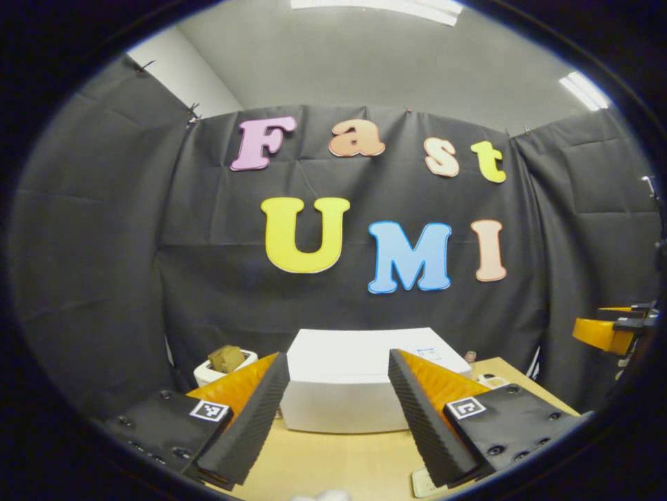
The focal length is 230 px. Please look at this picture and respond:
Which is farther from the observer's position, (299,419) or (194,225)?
(194,225)

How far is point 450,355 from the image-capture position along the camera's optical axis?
1.445 ft

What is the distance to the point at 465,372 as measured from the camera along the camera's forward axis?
356 millimetres

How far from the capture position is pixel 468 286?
0.839m

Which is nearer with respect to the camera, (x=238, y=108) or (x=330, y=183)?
(x=330, y=183)

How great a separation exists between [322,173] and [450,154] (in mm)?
691

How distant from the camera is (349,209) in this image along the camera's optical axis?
89.4 centimetres

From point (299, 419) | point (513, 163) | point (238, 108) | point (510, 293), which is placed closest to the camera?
point (299, 419)

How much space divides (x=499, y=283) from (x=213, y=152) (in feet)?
5.109

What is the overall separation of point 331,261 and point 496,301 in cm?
80.2

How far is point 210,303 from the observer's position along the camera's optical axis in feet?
2.568

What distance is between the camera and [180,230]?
786mm

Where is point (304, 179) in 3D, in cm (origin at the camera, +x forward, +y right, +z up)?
(90.9, -12.5, 34.9)

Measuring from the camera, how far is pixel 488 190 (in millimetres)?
918

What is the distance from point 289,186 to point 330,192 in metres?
0.178

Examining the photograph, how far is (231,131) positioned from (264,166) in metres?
0.352

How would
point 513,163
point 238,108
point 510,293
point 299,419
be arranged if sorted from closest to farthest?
point 299,419
point 510,293
point 513,163
point 238,108

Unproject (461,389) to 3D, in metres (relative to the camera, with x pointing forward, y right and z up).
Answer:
(0.077, 0.065, -0.079)

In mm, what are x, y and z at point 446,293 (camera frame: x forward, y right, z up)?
(843, 481, -209)

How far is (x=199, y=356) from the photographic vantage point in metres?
0.764

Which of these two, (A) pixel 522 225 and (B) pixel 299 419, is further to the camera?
(A) pixel 522 225

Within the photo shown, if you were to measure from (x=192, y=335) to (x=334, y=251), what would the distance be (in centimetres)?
75.2

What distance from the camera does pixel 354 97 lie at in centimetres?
177.4
